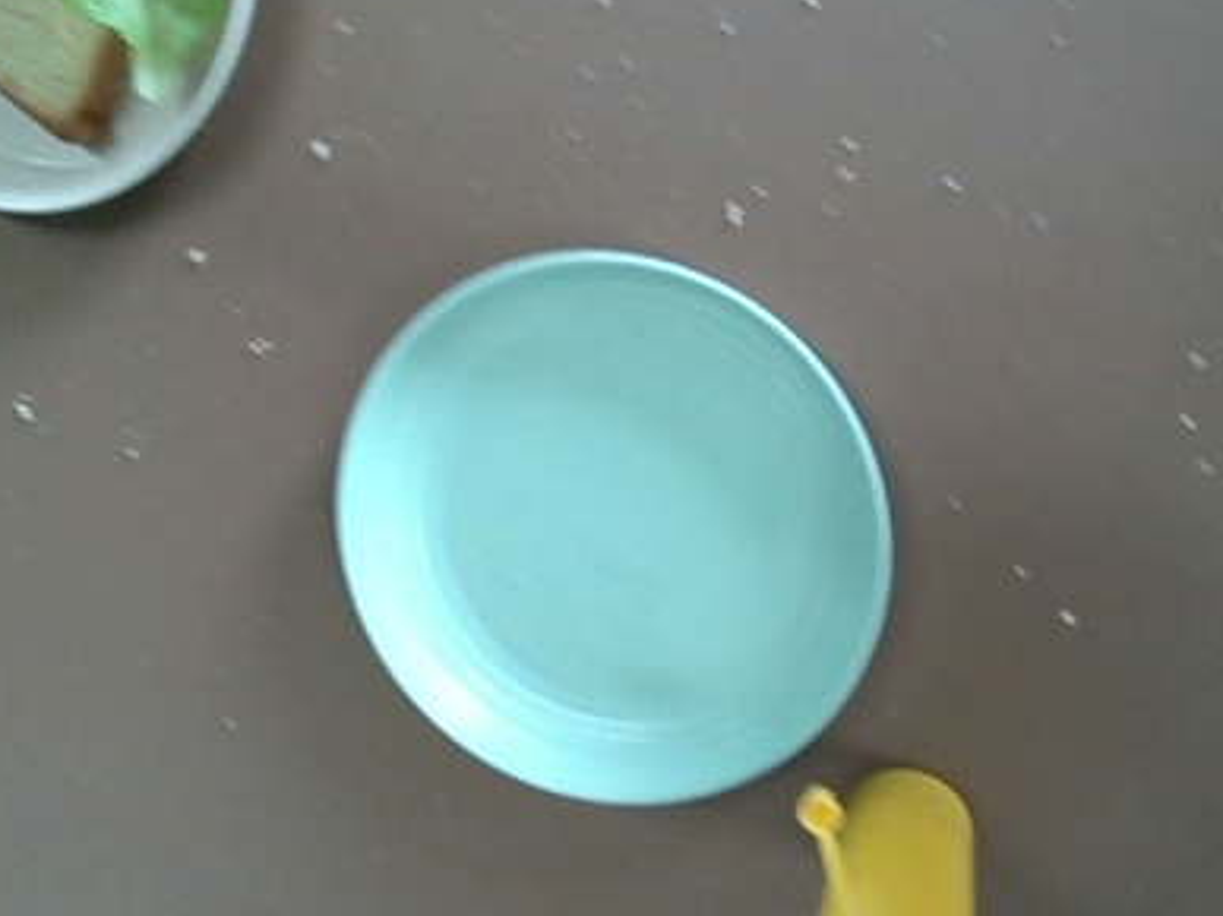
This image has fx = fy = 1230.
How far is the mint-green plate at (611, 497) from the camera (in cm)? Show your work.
Real size ≈ 19.7 cm
Opposite edges: (339, 529), (889, 529)
Size in pixels = 889 − 339 = 550 px
Depth = focal length × real size ÷ size in pixels = 1230 × 19.7 ÷ 550 = 44.1 cm
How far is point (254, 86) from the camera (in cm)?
43.8
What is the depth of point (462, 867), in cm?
50.4
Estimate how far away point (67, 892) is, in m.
0.555
